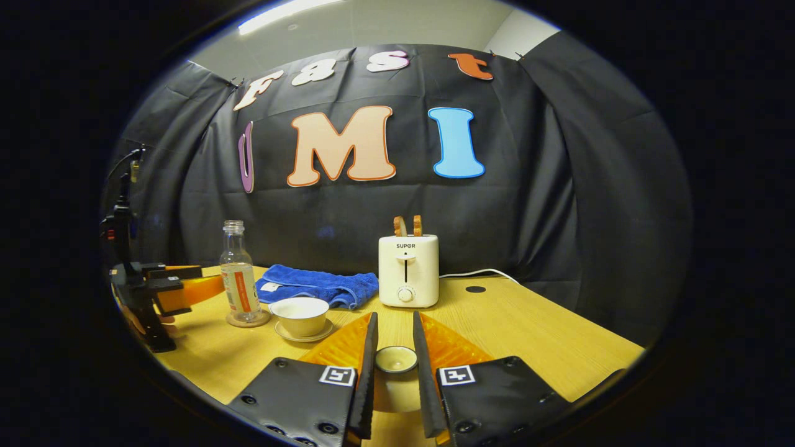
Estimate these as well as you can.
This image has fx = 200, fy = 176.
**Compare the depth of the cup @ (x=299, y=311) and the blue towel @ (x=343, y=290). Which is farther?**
The blue towel, by depth.

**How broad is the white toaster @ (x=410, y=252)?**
Somewhere near 12.5cm.

